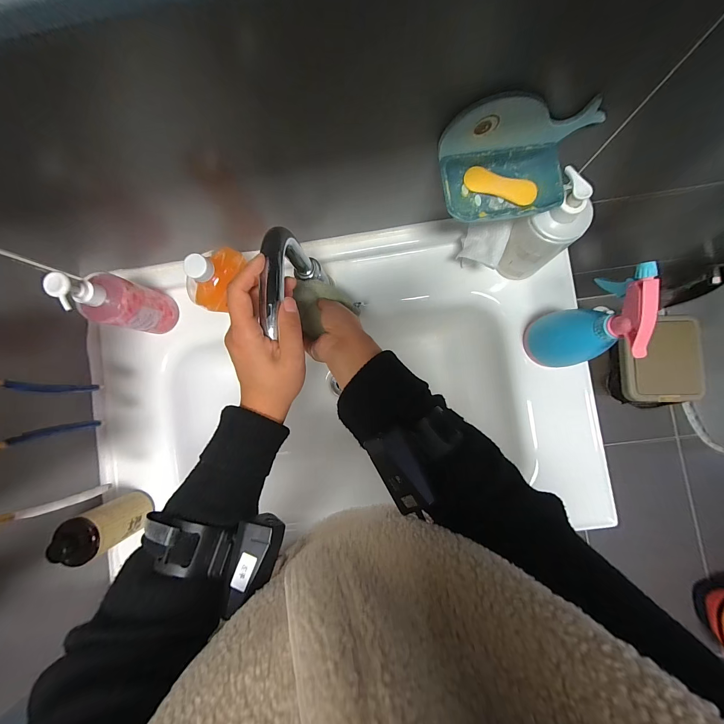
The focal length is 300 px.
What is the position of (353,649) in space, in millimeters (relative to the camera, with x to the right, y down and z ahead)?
(-4, 143, 151)

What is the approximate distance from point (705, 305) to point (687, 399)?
469mm

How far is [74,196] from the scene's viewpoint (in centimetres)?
45.8

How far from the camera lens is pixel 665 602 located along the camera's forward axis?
1313mm

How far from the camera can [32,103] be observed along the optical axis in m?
0.368

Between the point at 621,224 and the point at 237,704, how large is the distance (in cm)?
158.5

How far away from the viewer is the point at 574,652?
0.137m

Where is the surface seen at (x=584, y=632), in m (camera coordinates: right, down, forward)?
(0.103, 0.125, 0.141)

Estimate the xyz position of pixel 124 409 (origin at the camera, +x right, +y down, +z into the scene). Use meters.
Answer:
(-0.409, 0.081, 0.525)

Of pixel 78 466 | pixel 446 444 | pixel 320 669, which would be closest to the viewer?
pixel 320 669

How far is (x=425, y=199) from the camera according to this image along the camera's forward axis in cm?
47.5

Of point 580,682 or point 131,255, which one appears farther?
point 131,255

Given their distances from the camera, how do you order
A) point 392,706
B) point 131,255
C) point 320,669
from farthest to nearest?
1. point 131,255
2. point 320,669
3. point 392,706

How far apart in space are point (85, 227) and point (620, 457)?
201.0cm

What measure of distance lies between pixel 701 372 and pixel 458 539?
1.231 metres

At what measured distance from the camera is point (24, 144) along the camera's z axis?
0.388 metres

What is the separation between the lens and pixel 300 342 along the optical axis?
0.880 feet

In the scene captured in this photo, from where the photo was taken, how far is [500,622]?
0.530 ft

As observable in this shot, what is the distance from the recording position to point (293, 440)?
20.46 inches

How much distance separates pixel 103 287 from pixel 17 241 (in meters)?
0.172

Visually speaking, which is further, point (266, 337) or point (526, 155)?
point (526, 155)

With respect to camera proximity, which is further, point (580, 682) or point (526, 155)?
point (526, 155)

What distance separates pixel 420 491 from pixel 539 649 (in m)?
0.113
